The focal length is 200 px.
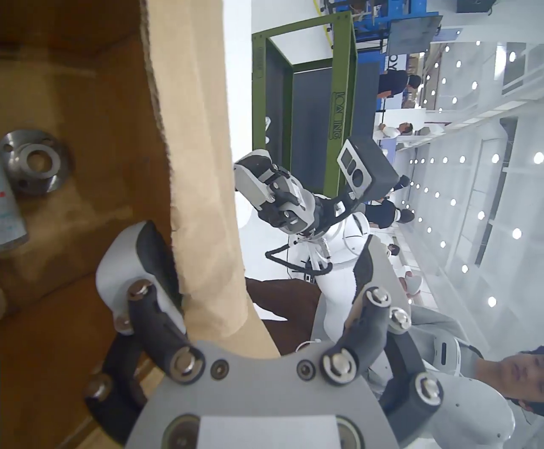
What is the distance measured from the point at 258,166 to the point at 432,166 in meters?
7.332

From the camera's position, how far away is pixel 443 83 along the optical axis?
14.930 ft

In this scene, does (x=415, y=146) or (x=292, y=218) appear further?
(x=415, y=146)

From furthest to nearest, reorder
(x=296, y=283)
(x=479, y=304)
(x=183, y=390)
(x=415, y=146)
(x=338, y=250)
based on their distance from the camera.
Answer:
(x=415, y=146) → (x=479, y=304) → (x=296, y=283) → (x=338, y=250) → (x=183, y=390)

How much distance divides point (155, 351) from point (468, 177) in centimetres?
662.0

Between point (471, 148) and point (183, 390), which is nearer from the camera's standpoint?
point (183, 390)

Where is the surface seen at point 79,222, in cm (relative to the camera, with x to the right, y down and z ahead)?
(-19.5, -0.5, 20.4)

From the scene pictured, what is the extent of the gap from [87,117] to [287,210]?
22.9 centimetres

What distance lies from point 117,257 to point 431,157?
295.45 inches

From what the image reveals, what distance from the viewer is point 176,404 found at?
0.051 meters

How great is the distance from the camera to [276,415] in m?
0.050

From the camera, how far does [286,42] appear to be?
218.1cm

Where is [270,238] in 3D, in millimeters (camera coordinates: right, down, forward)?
(68, 130, 2252)

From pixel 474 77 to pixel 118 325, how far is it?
262.12 inches

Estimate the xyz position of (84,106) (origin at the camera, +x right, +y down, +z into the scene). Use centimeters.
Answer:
(-18.1, -12.0, 18.9)

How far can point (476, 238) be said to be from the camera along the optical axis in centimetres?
412.0

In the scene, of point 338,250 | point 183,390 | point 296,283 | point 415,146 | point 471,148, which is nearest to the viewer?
point 183,390

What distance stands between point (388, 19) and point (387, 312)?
15.396 feet

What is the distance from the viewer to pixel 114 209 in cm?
22.9

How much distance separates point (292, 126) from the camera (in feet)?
3.735

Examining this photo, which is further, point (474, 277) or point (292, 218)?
point (474, 277)

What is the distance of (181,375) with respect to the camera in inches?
2.18

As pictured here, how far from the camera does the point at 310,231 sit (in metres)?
0.288
